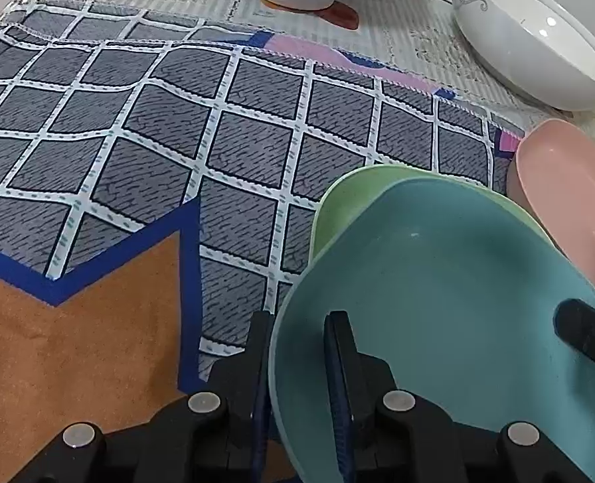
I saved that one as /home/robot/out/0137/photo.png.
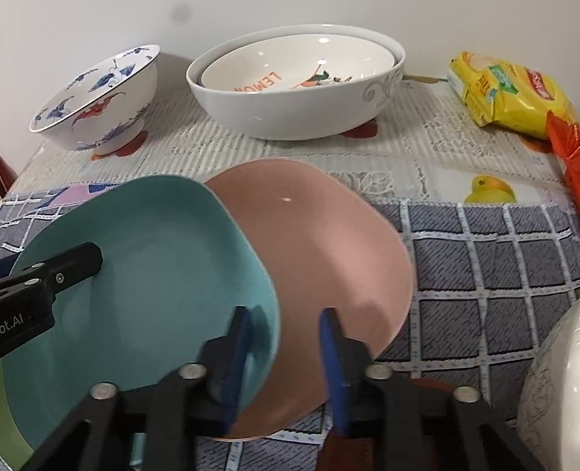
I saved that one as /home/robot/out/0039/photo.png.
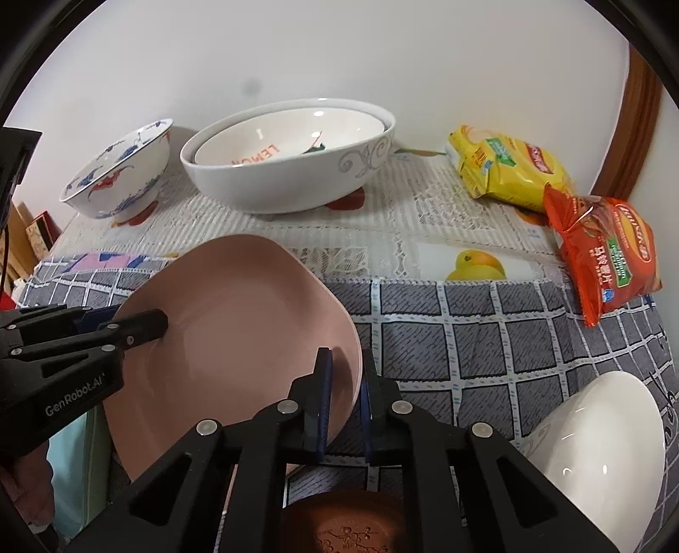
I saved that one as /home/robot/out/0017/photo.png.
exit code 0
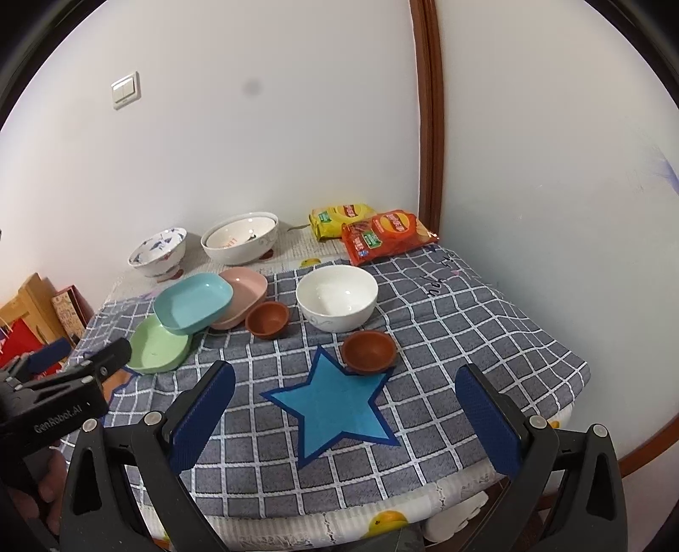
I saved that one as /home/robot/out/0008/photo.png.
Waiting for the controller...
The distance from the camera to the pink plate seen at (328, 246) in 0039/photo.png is 165 mm.
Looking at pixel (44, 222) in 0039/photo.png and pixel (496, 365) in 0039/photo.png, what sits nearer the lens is pixel (496, 365) in 0039/photo.png.
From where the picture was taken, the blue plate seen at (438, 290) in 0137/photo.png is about 159 mm away.
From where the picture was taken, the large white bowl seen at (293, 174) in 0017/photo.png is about 150 mm away.
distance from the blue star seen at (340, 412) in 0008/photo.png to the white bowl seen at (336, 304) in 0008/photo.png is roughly 185 mm
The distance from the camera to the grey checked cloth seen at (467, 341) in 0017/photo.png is 137 mm.
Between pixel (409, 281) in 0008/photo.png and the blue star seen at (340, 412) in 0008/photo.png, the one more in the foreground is the blue star seen at (340, 412) in 0008/photo.png.
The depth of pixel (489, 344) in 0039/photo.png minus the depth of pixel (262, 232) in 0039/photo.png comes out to -52 mm.
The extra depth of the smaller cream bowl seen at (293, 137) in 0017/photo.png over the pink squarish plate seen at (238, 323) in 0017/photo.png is 122 mm.
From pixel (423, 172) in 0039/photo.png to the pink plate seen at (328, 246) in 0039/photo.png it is 99 mm.
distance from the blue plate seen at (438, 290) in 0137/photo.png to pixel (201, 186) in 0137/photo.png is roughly 111 mm
